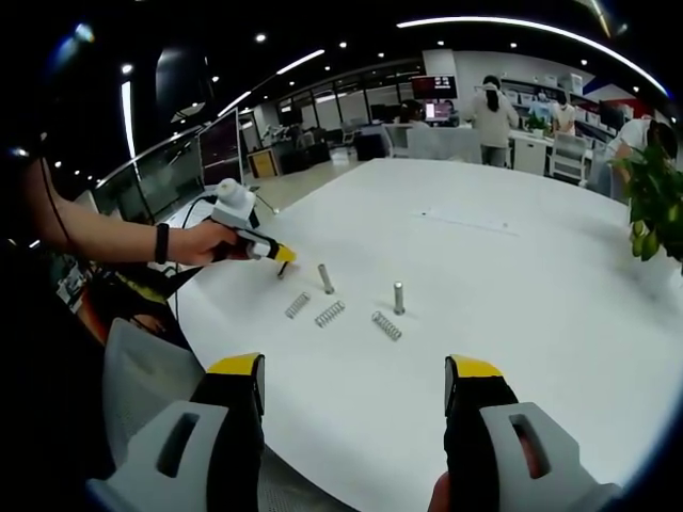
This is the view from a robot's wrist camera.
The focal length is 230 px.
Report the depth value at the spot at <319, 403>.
239 millimeters
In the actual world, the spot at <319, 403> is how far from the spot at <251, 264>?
400 millimeters
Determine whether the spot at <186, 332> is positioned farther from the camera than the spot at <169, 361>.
yes
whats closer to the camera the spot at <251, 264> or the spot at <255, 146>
the spot at <251, 264>
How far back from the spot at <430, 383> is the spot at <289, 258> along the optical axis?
191 millimeters
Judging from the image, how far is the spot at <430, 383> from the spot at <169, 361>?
405 millimeters
